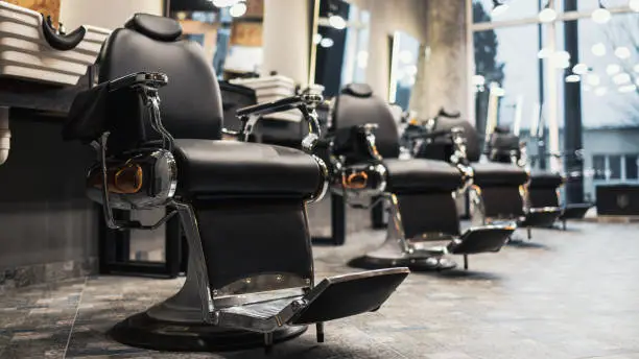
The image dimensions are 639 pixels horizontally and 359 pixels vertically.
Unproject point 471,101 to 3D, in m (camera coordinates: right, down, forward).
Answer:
(1.96, -1.00, 7.90)

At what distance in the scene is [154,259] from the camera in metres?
3.38

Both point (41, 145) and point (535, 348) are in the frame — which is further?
point (41, 145)

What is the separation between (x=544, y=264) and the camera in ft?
10.8

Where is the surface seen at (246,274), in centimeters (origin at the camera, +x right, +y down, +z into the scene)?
(-19, 25, 159)

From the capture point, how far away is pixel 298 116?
150 inches

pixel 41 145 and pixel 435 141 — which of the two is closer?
pixel 41 145

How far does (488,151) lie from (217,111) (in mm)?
3843

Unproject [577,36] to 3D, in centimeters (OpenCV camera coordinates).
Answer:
(330, -183, 784)

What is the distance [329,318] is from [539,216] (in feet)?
10.6

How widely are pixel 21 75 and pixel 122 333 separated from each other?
0.94m

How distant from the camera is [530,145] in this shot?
742 centimetres

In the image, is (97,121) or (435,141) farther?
(435,141)

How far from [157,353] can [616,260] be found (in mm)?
2812

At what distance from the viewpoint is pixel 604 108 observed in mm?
7805

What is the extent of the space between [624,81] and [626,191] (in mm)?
2024

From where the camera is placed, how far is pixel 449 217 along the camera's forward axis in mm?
3055

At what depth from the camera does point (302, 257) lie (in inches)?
66.8

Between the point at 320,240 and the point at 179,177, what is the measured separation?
2983 millimetres

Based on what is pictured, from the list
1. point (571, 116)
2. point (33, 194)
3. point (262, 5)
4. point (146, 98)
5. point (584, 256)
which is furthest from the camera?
point (571, 116)

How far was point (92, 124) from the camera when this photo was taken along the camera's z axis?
1.66 metres

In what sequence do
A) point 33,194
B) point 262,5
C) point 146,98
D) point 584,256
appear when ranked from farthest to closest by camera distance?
point 262,5
point 584,256
point 33,194
point 146,98

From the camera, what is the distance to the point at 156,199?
152 centimetres
